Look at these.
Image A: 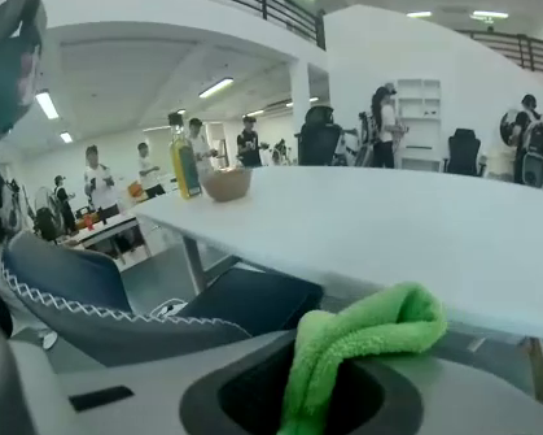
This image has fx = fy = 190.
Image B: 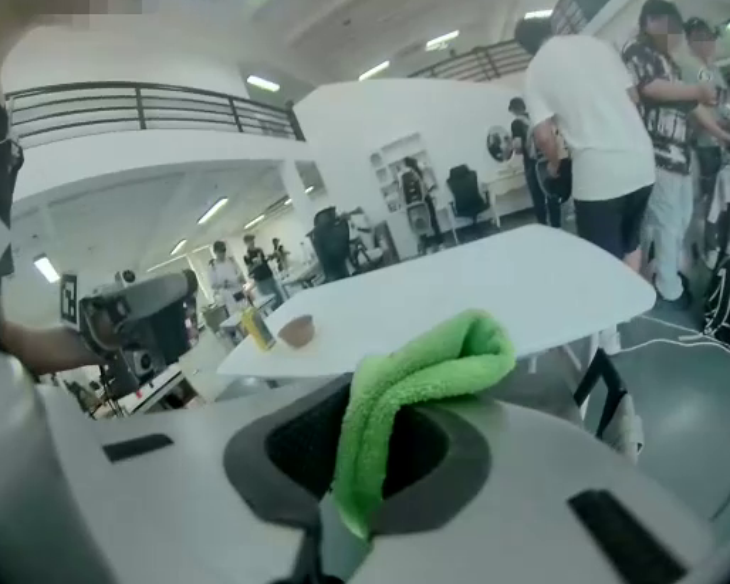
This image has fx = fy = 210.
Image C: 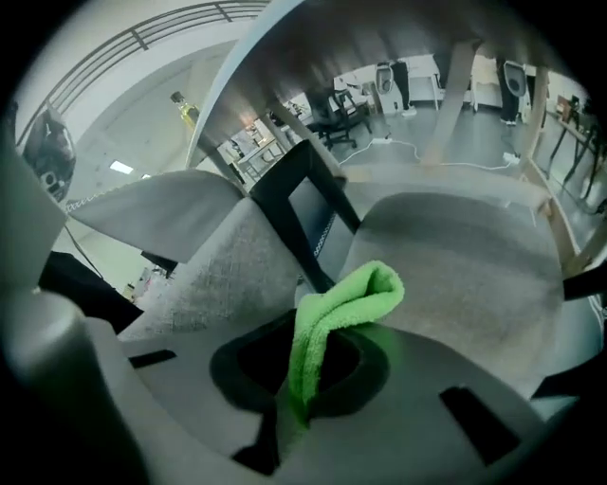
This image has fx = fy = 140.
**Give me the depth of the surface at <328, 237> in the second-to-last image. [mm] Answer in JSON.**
{"result_mm": 1866}

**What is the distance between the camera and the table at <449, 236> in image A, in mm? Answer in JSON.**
{"result_mm": 157}

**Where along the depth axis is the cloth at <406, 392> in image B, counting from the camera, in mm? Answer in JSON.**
{"result_mm": 79}

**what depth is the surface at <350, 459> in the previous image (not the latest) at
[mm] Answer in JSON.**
{"result_mm": 82}

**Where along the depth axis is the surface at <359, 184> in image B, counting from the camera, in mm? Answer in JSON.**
{"result_mm": 3262}

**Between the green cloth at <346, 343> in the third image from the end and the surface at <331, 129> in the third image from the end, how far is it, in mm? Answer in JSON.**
{"result_mm": 1802}

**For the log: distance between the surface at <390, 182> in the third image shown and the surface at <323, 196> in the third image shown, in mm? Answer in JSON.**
{"result_mm": 267}

